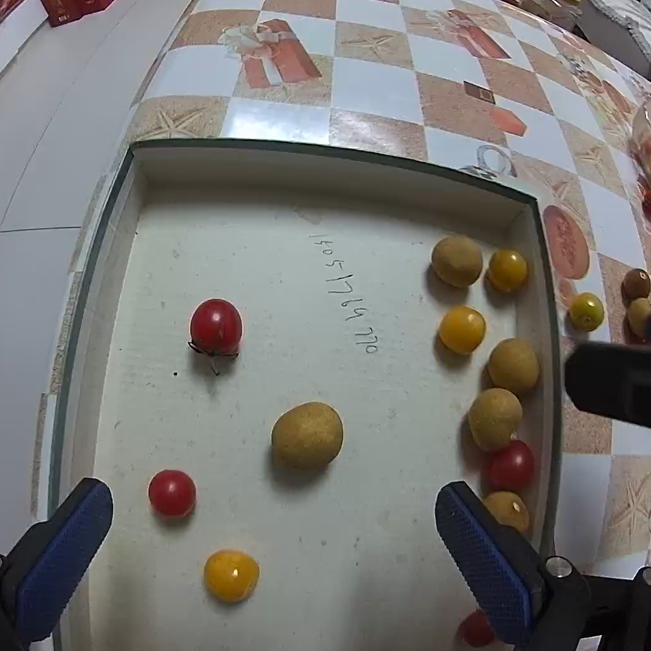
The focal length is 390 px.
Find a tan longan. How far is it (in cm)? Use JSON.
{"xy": [306, 435], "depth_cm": 14.1}
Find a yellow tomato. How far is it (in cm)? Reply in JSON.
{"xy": [231, 575], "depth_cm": 13.7}
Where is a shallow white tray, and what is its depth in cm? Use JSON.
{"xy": [332, 158], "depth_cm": 16.0}
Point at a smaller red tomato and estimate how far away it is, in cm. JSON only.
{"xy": [172, 493], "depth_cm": 14.4}
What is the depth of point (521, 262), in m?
0.160
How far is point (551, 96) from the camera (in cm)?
21.0
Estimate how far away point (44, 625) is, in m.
0.059
